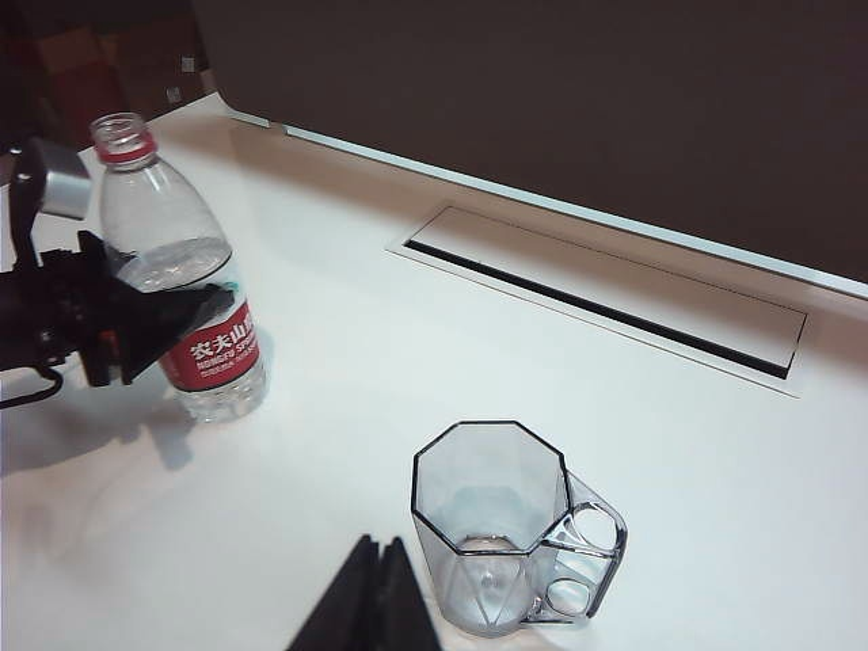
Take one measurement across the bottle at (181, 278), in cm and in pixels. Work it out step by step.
Real size ~ 22.2 cm
Opposite edges: (100, 118), (248, 410)
Size in the image = sqrt((248 - 100)**2 + (410 - 118)**2) = 327 px
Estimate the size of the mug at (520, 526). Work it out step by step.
Real size ~ 12.0 cm
Opposite edges: (494, 420), (544, 621)
Size in the image = sqrt((544 - 494)**2 + (621 - 420)**2) = 207 px
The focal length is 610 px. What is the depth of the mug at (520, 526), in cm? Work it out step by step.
Distance = focal length * real size / size in the image = 610 * 12.0 / 207 = 35.4 cm
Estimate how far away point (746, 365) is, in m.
0.504
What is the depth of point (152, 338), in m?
0.372
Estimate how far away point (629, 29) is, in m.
0.517
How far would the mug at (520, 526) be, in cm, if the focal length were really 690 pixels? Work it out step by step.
Distance = focal length * real size / size in the image = 690 * 12.0 / 207 = 40.0 cm
